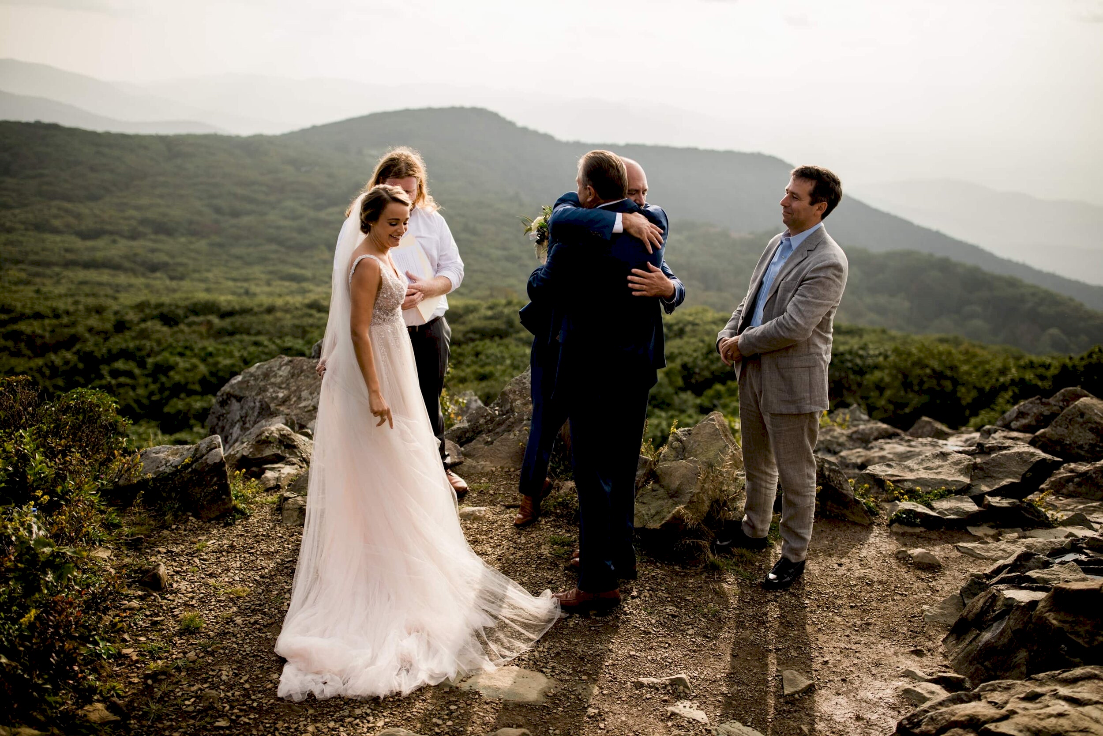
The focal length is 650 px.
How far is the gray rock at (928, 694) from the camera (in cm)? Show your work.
Edges: (903, 697), (942, 687)
Actual size ≈ 21.4 cm
Apparent size = √((942 - 903)² + (697 - 687)²) = 40 px
Distance = focal length × actual size / apparent size = 650 × 21.4 / 40 = 347.7 cm
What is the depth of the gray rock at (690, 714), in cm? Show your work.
Edges: (666, 708), (709, 723)
Actual size ≈ 22.3 cm
Apparent size = √((709 - 666)² + (723 - 708)²) = 46 px
Distance = focal length × actual size / apparent size = 650 × 22.3 / 46 = 315.1 cm
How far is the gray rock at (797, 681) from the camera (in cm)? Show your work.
Edges: (782, 682), (814, 682)
Actual size ≈ 17.1 cm
Apparent size = 814 - 782 = 32 px
Distance = focal length × actual size / apparent size = 650 × 17.1 / 32 = 347.3 cm
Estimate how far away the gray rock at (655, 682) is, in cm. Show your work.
Edges: (635, 680), (690, 687)
Actual size ≈ 29.5 cm
Apparent size = √((690 - 635)² + (687 - 680)²) = 55 px
Distance = focal length × actual size / apparent size = 650 × 29.5 / 55 = 348.6 cm
